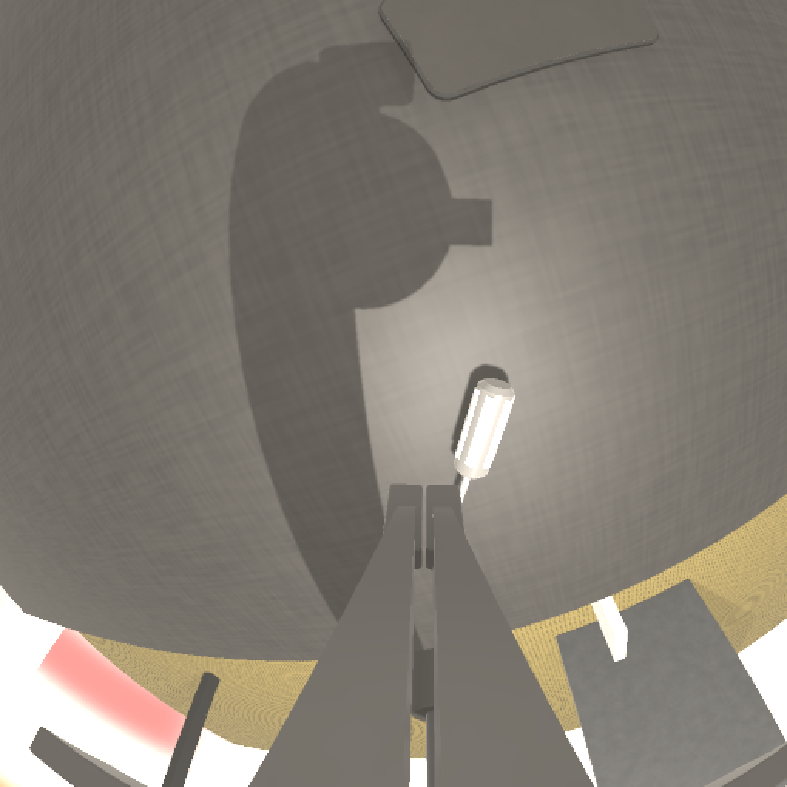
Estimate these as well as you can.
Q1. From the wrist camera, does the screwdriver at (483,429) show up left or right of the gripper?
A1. Right, judging by the image.

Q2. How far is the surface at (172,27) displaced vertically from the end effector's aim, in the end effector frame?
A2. I'd say 22.8 centimeters up.

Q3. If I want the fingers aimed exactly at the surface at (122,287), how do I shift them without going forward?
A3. Needs 19.8 centimeters left and 5.0 centimeters up to point at the surface at (122,287).

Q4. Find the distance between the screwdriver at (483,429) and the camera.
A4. Depth: 19.4 centimeters.

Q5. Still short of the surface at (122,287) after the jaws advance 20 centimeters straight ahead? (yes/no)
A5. No

